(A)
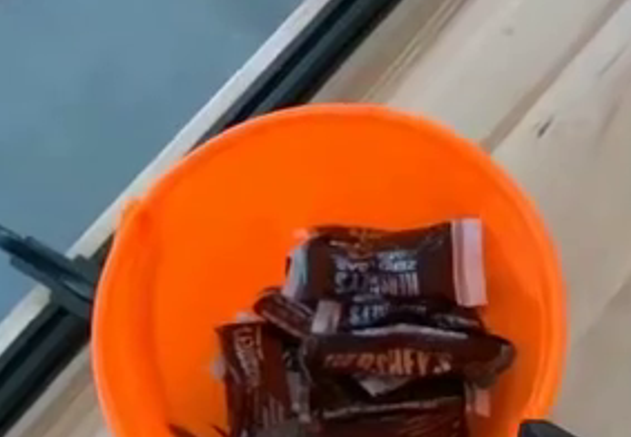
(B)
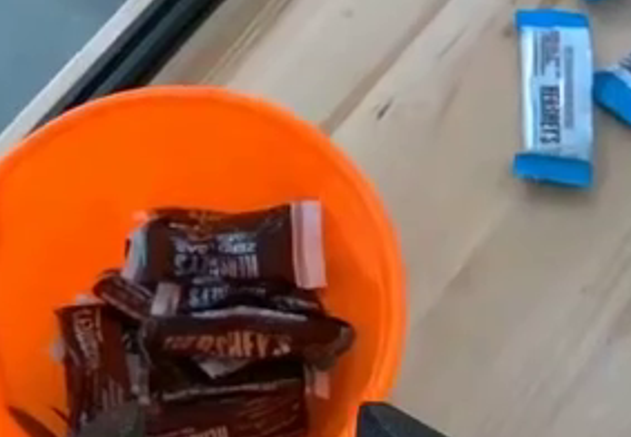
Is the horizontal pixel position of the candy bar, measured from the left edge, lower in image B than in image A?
Yes
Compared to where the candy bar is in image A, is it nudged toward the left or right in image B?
Left
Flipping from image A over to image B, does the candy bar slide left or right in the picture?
Left
